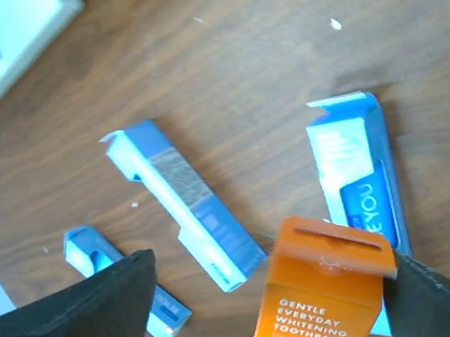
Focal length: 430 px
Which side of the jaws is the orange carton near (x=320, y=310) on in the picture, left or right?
right
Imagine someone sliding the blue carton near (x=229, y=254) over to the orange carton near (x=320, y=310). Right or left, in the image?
right
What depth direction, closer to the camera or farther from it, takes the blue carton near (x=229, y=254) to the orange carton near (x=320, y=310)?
closer
